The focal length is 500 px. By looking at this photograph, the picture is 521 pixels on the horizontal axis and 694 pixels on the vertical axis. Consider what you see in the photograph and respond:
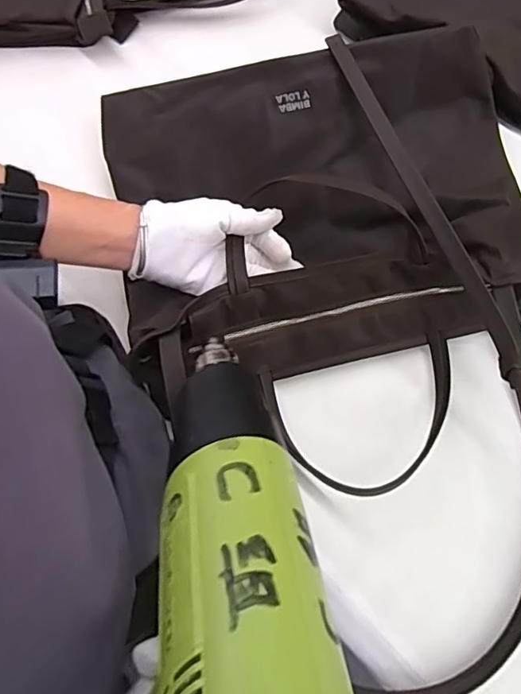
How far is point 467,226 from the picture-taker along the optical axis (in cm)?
40.3

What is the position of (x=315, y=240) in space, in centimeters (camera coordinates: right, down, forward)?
(5.5, -10.7, 46.2)

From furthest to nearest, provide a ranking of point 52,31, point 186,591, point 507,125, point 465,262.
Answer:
point 52,31
point 507,125
point 465,262
point 186,591

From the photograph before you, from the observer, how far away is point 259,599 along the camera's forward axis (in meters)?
0.230

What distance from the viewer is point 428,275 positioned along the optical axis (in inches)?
15.79

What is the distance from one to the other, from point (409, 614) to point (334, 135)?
1.321ft

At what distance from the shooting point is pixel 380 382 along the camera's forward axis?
44.9cm

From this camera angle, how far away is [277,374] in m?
0.452

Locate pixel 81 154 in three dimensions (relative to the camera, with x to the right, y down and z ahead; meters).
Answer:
(-0.206, -0.234, 0.582)

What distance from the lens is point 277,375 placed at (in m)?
0.452

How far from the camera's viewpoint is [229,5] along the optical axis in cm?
50.4

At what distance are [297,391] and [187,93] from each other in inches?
11.60

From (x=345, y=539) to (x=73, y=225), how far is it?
1.077 ft

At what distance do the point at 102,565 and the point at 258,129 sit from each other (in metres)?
0.352

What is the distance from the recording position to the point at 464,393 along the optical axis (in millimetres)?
427

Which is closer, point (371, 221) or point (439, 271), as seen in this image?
point (439, 271)

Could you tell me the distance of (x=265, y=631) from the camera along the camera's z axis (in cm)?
22.2

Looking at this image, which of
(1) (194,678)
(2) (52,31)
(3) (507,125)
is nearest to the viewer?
(1) (194,678)

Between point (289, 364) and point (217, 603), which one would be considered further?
point (289, 364)

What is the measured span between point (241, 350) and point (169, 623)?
224 millimetres

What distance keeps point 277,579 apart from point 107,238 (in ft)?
0.914

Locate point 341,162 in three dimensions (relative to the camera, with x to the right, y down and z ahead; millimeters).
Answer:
(79, -181, 443)

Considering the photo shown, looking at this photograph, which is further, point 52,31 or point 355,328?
point 52,31
